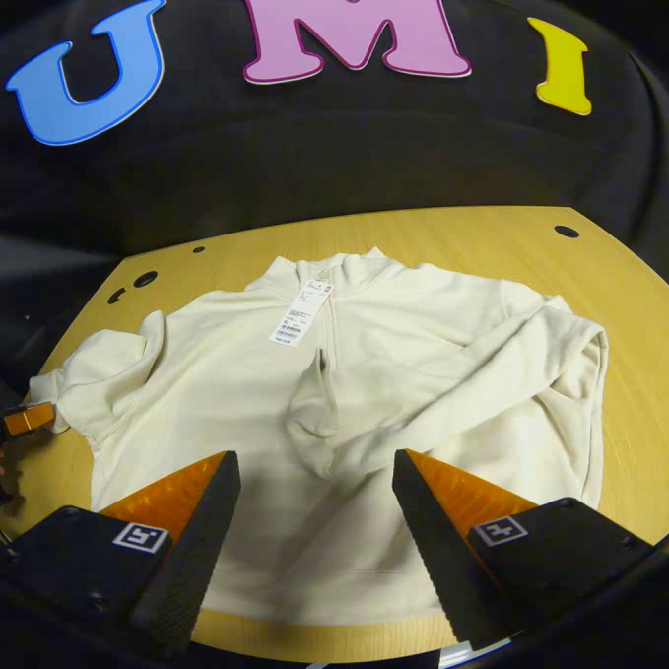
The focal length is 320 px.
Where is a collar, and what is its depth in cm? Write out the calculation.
Pixel: (349, 271)
Edges: (254, 281), (403, 267)
Apparent span = sqrt((403 - 254)**2 + (281 - 267)**2) = 150 px
True span ~ 21.6 cm
Distance = focal length * true span / apparent span = 320 * 21.6 / 150 = 46.1 cm
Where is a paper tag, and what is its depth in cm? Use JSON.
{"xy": [301, 312], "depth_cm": 39.6}
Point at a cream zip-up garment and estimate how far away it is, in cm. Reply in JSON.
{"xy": [445, 365], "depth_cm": 29.4}
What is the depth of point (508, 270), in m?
0.409
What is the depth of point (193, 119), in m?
0.392
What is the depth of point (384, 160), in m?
0.489
